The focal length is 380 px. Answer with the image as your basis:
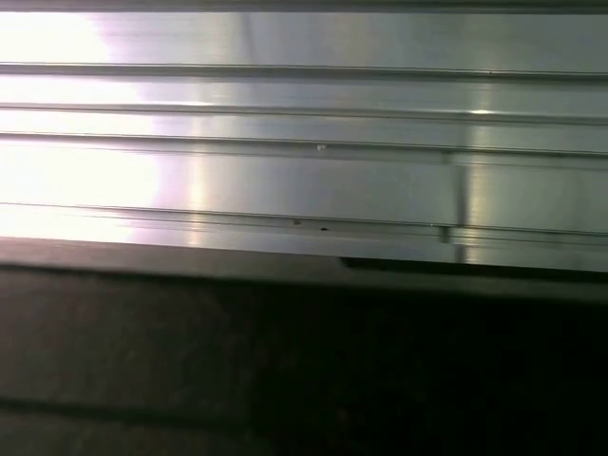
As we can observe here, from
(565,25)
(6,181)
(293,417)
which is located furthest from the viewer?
(6,181)

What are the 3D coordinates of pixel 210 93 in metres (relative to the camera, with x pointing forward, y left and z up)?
(0.205, 0.051, 0.075)

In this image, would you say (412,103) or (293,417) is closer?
(293,417)

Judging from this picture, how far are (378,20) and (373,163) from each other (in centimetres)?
7.4

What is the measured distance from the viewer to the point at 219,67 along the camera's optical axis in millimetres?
203

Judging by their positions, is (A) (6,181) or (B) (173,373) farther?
(A) (6,181)

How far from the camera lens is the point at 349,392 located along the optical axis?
0.158m

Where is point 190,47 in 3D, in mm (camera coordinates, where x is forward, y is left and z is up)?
(203, 61, 100)

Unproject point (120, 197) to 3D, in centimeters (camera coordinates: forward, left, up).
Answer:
(21.9, 10.7, 2.0)

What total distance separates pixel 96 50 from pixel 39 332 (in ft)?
0.496

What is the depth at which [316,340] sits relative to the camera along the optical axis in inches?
6.41

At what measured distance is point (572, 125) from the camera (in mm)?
192

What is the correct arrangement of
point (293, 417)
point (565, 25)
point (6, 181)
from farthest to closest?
point (6, 181) > point (565, 25) > point (293, 417)

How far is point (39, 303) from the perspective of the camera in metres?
0.176

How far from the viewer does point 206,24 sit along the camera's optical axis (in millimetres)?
201

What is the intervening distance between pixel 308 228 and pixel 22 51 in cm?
18.9

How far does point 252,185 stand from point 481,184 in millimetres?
125

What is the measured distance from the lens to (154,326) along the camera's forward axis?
170 mm

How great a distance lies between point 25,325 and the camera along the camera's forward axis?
0.574 ft

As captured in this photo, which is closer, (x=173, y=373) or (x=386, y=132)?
(x=173, y=373)

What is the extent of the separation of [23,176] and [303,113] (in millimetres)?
171

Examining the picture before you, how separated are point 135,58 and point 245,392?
183 mm

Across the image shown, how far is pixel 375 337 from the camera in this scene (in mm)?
161
